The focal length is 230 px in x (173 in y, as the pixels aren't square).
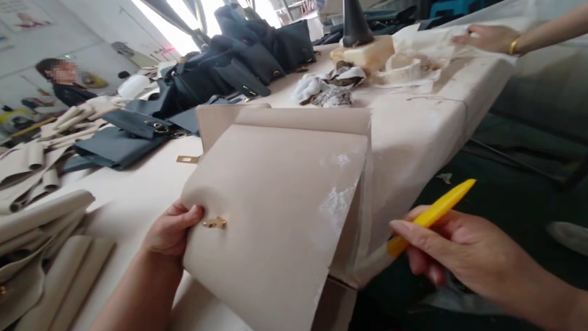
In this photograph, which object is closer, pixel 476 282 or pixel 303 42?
pixel 476 282

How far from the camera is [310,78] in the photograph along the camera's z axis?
22.52 inches

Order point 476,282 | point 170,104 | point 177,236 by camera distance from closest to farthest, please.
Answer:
1. point 476,282
2. point 177,236
3. point 170,104

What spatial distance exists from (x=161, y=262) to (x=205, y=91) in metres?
0.809

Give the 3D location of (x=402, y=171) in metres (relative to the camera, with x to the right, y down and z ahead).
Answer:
(0.153, 0.011, 0.328)

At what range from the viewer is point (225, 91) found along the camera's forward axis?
0.936 m

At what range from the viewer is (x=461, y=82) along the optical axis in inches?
16.51

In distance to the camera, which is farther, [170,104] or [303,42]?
[170,104]

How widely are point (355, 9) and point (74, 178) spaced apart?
107.8 cm

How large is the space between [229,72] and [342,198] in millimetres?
644

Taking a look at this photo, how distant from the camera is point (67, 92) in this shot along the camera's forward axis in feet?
6.599

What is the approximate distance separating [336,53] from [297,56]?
377 mm

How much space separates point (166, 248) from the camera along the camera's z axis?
0.290m

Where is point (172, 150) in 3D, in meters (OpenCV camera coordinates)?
(-0.369, -0.061, 0.696)

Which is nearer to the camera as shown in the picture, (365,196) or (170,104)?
(365,196)

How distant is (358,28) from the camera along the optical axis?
1.495ft

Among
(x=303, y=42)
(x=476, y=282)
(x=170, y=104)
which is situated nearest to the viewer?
(x=476, y=282)

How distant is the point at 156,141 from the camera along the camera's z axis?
2.372ft

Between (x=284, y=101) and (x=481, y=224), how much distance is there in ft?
1.965

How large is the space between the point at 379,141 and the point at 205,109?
31.8cm

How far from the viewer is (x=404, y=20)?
102.5 centimetres

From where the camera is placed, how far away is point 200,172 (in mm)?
288

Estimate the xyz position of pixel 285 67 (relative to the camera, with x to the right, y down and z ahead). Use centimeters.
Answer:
(-3.6, -52.4, 87.1)
